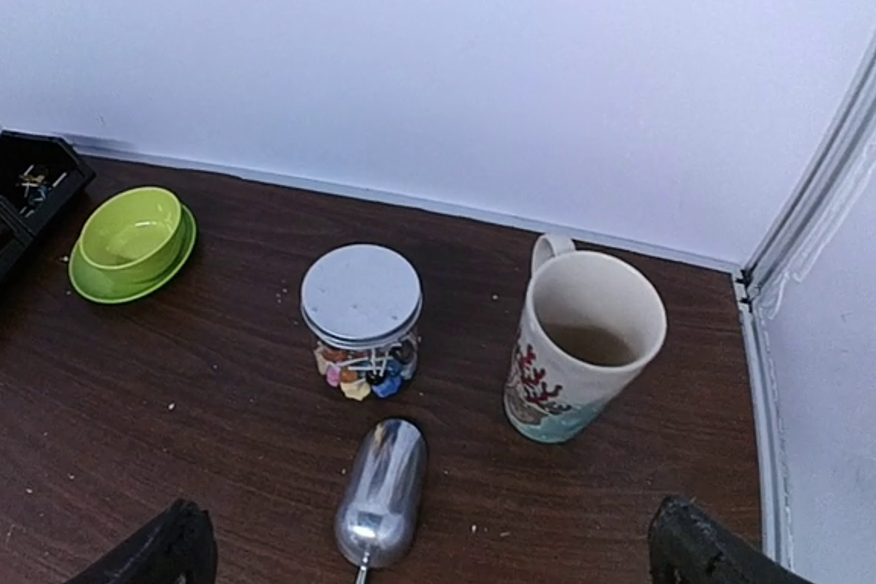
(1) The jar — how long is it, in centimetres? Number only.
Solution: 12.3
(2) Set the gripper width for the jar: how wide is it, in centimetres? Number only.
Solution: 7.6
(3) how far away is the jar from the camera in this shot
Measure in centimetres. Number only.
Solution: 36.1
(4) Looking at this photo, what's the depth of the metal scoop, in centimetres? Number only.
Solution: 31.8
